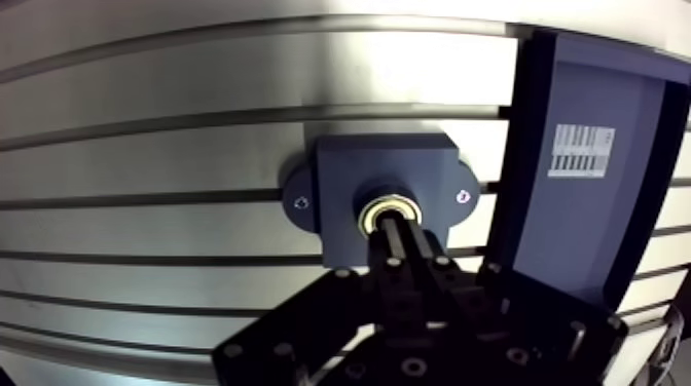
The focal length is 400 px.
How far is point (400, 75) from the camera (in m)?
0.204
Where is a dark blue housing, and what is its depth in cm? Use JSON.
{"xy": [339, 169], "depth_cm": 20.4}
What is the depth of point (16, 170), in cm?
22.6
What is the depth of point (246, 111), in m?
0.220
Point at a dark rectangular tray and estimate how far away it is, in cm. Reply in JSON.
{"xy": [576, 246], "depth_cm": 25.5}
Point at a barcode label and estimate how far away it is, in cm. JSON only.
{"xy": [583, 152], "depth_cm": 21.8}
